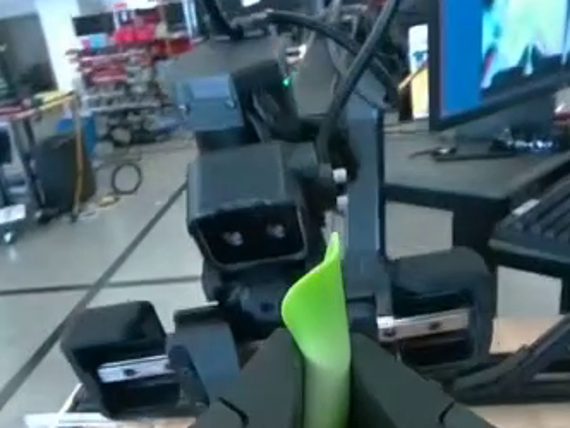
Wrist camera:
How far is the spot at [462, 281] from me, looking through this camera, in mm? Depth: 235 mm.
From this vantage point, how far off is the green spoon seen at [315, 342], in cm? Somewhere near 9.1 cm.
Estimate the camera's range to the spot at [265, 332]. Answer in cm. It's roughly 24.6 cm from the lens.
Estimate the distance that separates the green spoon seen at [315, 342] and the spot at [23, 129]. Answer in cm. It comes to 452.1 cm.
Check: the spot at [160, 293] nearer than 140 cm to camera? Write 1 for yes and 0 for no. 0
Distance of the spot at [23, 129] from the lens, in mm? The camera is 4118 mm from the spot at [23, 129].
